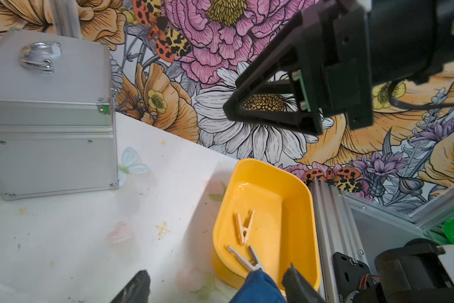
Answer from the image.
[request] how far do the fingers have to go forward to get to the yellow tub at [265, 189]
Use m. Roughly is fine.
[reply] 0.33m
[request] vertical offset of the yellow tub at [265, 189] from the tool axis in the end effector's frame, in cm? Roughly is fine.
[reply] 16cm down
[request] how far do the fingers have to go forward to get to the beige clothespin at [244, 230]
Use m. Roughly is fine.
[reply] 0.22m
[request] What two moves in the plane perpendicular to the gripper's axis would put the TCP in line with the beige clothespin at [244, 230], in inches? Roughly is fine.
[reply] 2in to the right and 7in down
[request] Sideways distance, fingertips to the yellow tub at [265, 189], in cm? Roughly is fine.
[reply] 11cm to the right
